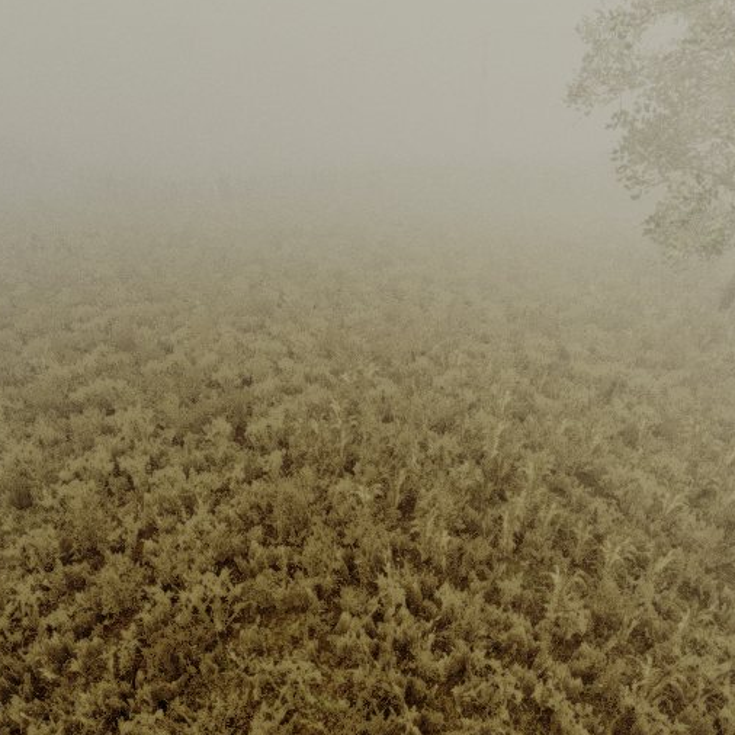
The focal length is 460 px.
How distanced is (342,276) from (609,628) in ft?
42.2

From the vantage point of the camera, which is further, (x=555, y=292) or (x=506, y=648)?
(x=555, y=292)

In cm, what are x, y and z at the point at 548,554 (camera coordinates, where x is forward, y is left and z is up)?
(519, -209, -216)

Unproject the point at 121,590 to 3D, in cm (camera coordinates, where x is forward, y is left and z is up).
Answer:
(507, 273, -249)

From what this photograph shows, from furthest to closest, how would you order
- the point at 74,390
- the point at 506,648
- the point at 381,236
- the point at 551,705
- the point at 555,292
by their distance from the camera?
the point at 381,236, the point at 555,292, the point at 74,390, the point at 506,648, the point at 551,705

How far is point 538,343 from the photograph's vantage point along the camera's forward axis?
9.99 m

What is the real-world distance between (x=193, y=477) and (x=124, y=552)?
124 cm

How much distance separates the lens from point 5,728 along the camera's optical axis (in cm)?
383

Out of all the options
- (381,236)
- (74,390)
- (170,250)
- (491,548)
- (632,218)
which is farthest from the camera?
(632,218)

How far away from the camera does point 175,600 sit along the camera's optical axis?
521cm

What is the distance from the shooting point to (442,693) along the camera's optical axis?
4.22 metres

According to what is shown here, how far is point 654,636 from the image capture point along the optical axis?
4323 mm

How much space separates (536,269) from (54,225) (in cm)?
2350

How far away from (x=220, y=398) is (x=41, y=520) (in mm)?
3329

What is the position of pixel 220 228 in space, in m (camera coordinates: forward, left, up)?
(22.40, 6.87, 6.44)

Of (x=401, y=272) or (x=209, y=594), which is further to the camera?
(x=401, y=272)

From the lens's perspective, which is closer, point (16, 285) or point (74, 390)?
point (74, 390)

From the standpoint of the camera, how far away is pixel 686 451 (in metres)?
6.67

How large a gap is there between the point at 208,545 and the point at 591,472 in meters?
5.64

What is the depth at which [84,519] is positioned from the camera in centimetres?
576

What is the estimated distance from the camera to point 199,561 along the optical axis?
17.2 feet

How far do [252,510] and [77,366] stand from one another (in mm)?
5863

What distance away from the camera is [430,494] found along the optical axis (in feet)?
19.5
